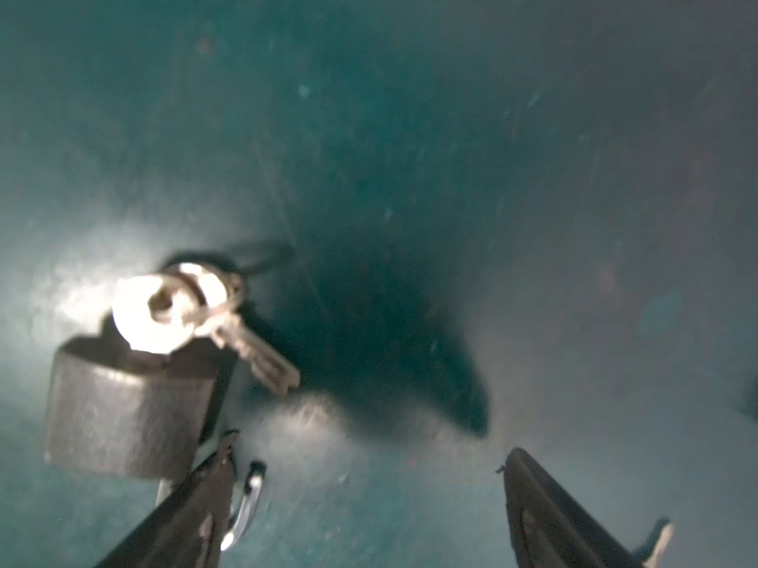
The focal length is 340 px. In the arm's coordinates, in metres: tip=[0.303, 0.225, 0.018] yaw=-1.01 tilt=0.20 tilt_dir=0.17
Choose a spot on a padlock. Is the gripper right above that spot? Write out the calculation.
Padlock: at (126, 420)
Spot straight below the gripper: (364, 453)
Offset right in the image ≈ -0.053 m
Offset up in the image ≈ 0.026 m
Image right, in the arm's axes = (cos(yaw), sin(yaw)) = (cos(-1.01), sin(-1.01)) = (0.532, -0.847)
Image up, in the arm's axes = (-sin(yaw), cos(yaw)) = (0.847, 0.532)
Move = offset right * image right + offset up * image up = -0.053 * (0.532, -0.847) + 0.026 * (0.847, 0.532) = (-0.006, 0.059) m
Goal = tip + move = (0.303, 0.225) + (-0.006, 0.059) = (0.297, 0.284) m
Distance to move = sqrt((-0.006)^2 + 0.059^2) = 0.059 m
Lined up (within 0.02 m)? 0.059 >= 0.02, so no
